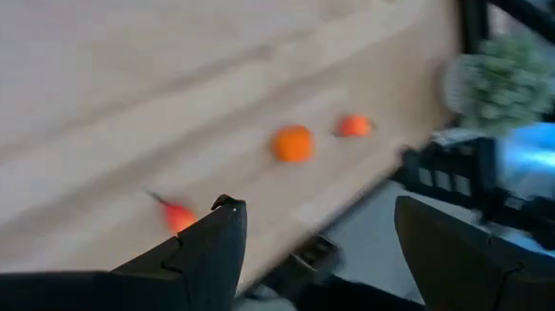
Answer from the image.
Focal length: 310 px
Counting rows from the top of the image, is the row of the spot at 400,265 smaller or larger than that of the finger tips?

Larger

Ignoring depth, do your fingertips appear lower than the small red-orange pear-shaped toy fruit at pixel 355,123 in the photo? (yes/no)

Yes

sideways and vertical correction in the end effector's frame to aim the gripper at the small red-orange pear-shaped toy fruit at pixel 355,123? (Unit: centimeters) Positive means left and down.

(-7, 4)

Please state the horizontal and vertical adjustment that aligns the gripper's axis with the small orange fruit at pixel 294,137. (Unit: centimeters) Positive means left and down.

(1, 4)

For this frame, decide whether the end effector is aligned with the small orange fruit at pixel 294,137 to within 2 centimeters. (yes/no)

No

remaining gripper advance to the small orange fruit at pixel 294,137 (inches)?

8

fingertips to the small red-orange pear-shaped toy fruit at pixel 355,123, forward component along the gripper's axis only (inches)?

11

